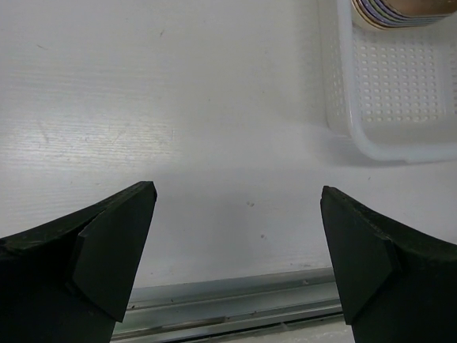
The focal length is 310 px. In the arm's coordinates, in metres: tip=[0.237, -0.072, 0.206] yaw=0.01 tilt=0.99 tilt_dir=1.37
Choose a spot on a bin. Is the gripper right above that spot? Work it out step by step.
Bin: pixel (407, 146)
Where the gripper would land: (189, 184)
Gap right in the picture ≈ 0.195 m
Gap up in the picture ≈ 0.038 m
Picture right, in the arm's axes = (cos(yaw), sin(yaw)) = (cos(0.01), sin(0.01)) = (1.000, 0.010)
Picture up, in the arm's axes = (-sin(yaw), cos(yaw)) = (-0.010, 1.000)
Move = gap right × picture right + gap up × picture up = 0.195 × (1.000, 0.010) + 0.038 × (-0.010, 1.000) = (0.195, 0.040) m
Target = tip + move = (0.237, -0.072) + (0.195, 0.040) = (0.432, -0.032) m
Distance to move = √(0.195² + 0.040²) = 0.199 m
Lined up (within 0.02 m)? 0.199 ≥ 0.02, so no
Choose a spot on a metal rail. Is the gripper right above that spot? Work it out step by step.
Metal rail: pixel (232, 304)
Where the gripper would land: (189, 184)
Gap right in the picture ≈ 0.052 m
Gap up in the picture ≈ -0.137 m
Picture right, in the arm's axes = (cos(yaw), sin(yaw)) = (cos(0.01), sin(0.01)) = (1.000, 0.010)
Picture up, in the arm's axes = (-sin(yaw), cos(yaw)) = (-0.010, 1.000)
Move = gap right × picture right + gap up × picture up = 0.052 × (1.000, 0.010) + (-0.137) × (-0.010, 1.000) = (0.053, -0.136) m
Target = tip + move = (0.237, -0.072) + (0.053, -0.136) = (0.290, -0.208) m
Distance to move = √(0.053² + (-0.136)²) = 0.146 m
Lined up (within 0.02 m)? 0.146 ≥ 0.02, so no
